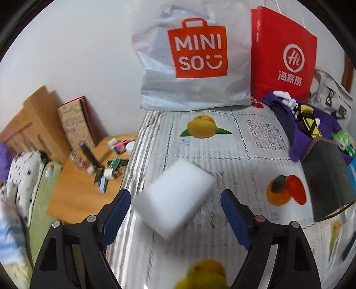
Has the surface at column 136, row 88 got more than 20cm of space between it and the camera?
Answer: yep
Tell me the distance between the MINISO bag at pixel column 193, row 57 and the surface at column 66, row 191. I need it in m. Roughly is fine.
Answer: 0.54m
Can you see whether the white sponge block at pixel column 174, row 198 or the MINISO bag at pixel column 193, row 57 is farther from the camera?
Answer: the MINISO bag
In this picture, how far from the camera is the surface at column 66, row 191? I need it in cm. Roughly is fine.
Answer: 36cm
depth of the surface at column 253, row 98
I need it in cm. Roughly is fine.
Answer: 30cm
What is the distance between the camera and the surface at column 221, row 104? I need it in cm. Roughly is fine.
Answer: 25cm
